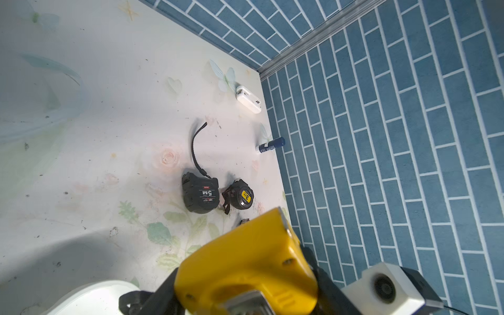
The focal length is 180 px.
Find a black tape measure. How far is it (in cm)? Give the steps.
Location: (239, 194)
Opposite edges: (233, 182), (240, 209)
Size in pixels = sqrt((240 - 233)^2 + (209 - 182)^2) = 28 px
Physical size ≈ 6.2 cm
Depth = focal length * physical size / size in pixels = 180 * 6.2 / 28 = 39.9 cm
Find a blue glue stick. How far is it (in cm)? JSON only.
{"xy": [264, 148], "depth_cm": 55.6}
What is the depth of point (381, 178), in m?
0.527
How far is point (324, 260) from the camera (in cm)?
66.0
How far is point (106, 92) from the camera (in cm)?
27.6
